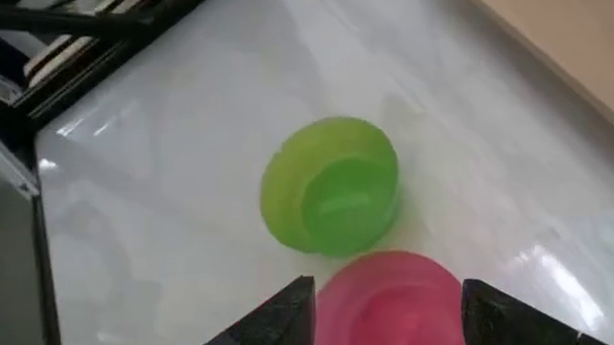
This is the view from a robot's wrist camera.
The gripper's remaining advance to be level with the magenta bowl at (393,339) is 174 millimeters.
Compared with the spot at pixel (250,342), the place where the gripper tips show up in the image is higher.
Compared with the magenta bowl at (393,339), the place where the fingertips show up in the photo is higher.
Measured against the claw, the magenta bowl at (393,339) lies right.
